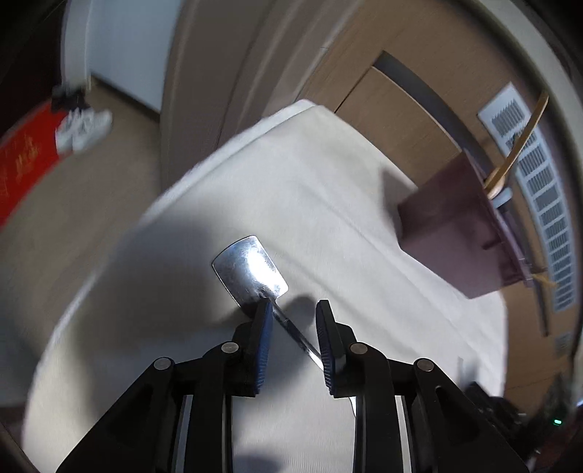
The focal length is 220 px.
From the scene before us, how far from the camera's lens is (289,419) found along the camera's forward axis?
10.2 cm

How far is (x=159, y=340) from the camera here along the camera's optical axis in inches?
3.53

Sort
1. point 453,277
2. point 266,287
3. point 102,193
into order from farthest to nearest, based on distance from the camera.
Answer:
1. point 102,193
2. point 453,277
3. point 266,287

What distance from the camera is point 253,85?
17.5 centimetres

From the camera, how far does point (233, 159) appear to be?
0.495 ft

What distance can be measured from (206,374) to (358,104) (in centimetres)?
32.5

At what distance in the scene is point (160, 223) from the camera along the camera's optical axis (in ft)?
0.364

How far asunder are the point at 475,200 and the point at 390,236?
9.4 cm

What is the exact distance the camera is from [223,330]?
0.108 meters

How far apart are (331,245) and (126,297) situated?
0.455 feet

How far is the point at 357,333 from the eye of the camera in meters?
0.146

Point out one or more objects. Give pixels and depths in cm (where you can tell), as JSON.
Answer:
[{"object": "steel spatula", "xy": [250, 273], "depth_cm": 12.6}, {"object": "bin", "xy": [452, 233], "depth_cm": 15.9}, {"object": "red mat", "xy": [22, 167]}]

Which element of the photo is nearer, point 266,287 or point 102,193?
point 266,287

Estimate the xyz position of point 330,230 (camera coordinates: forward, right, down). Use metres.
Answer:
(0.170, 0.029, -0.012)

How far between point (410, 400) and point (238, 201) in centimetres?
14.0

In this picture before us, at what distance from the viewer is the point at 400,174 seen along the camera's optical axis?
0.284 metres

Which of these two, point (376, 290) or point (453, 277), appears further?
point (453, 277)

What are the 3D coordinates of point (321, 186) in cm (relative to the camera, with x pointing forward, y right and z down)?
(18.6, 2.4, -5.1)
